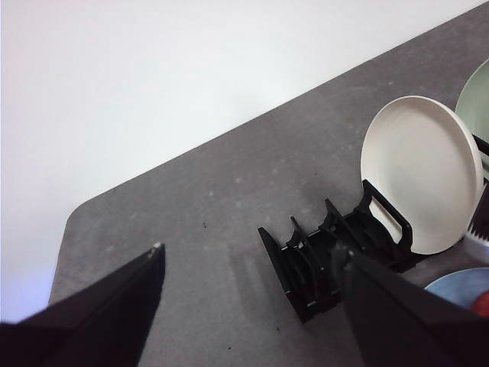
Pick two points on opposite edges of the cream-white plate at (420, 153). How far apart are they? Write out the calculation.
Real size ≈ 18.5 cm
Edges: (383, 107), (465, 228)
Apparent size = √((465 - 383)² + (228 - 107)²) = 146 px
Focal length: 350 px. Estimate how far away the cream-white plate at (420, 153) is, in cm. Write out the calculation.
Distance from the camera = focal length × real size / apparent size = 350 × 18.5 / 146 = 44.3 cm
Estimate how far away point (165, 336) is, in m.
0.53
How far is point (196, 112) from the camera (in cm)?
83.3
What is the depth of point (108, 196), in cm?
87.3
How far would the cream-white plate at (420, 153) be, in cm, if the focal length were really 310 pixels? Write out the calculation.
Distance from the camera = focal length × real size / apparent size = 310 × 18.5 / 146 = 39.3 cm
